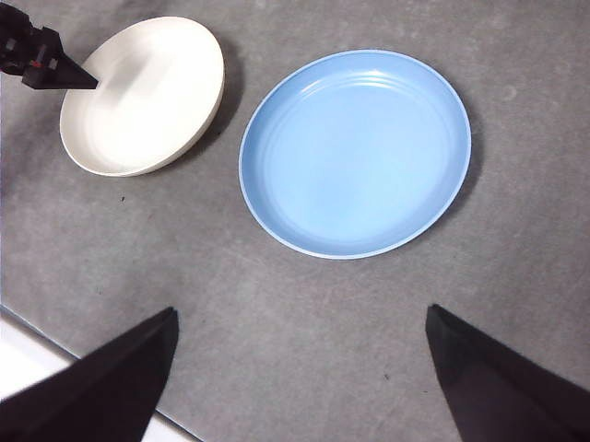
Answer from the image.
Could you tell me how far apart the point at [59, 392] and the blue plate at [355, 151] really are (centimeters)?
roughly 32.9 cm
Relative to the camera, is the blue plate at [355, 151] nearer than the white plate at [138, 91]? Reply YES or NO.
YES
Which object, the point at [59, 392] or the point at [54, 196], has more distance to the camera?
the point at [54, 196]
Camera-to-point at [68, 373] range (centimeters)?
roughly 8.4 cm
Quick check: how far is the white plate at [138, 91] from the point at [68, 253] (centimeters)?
roughly 19.5 cm
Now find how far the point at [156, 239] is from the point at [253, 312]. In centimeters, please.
roughly 12.8 cm
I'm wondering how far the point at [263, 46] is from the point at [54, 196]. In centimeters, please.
roughly 28.5 cm
